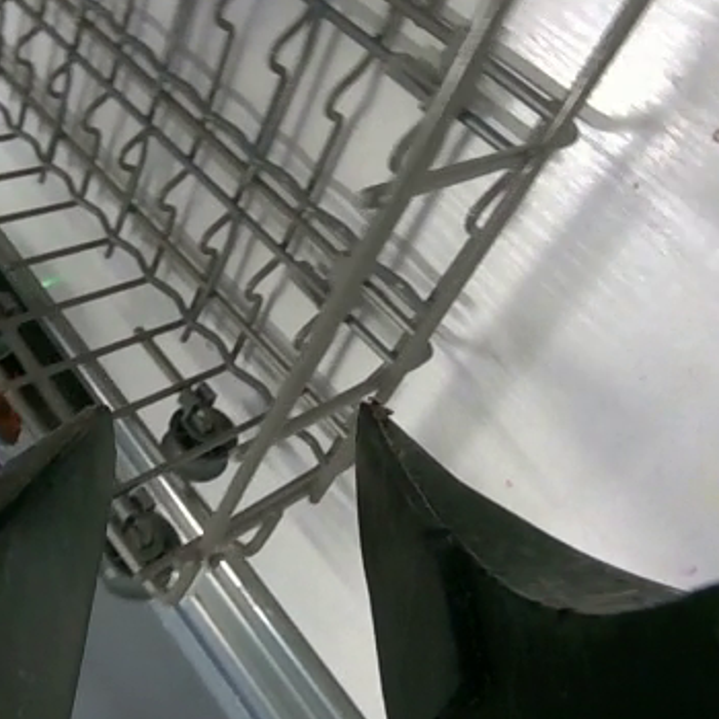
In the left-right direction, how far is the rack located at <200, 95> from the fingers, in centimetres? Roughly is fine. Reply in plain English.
The side-to-side move that centers the gripper on the rack located at <200, 95> is 2 centimetres left.

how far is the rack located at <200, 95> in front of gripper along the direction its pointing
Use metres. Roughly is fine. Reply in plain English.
The forward distance from the fingertips along the tool axis to the rack located at <200, 95> is 0.19 metres.

